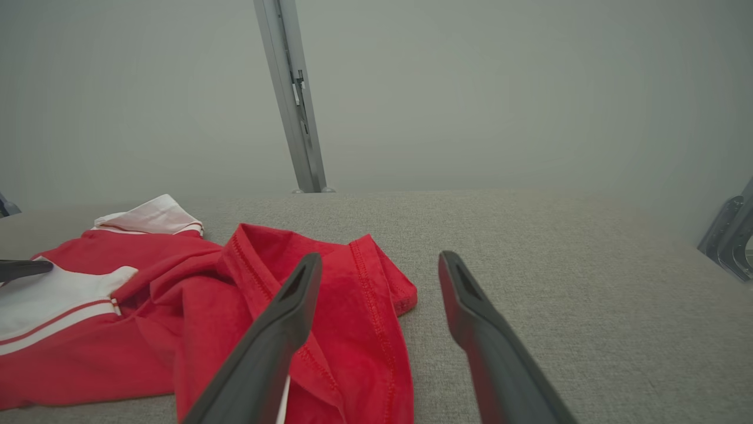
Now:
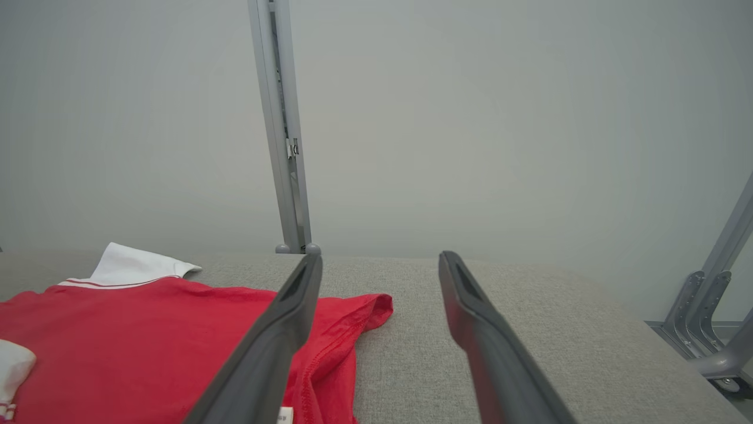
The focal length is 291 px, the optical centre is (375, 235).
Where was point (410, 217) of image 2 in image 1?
[428, 153]
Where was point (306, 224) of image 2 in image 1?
[320, 171]
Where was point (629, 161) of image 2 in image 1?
[670, 75]
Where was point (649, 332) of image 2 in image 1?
[693, 247]
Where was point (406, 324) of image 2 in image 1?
[435, 247]
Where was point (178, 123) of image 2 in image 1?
[177, 68]
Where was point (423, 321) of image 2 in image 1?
[453, 244]
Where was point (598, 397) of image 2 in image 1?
[645, 305]
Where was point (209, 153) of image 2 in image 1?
[212, 99]
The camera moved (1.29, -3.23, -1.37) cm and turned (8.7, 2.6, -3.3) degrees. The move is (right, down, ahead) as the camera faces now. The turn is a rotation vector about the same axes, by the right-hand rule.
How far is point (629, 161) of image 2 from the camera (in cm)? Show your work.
Same point in image 1: (670, 75)
Lens distortion: too large to triangulate
Depth ≈ 57.8 cm
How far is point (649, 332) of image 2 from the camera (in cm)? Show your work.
Same point in image 1: (693, 247)
Lens distortion: too large to triangulate
Depth ≈ 31.1 cm
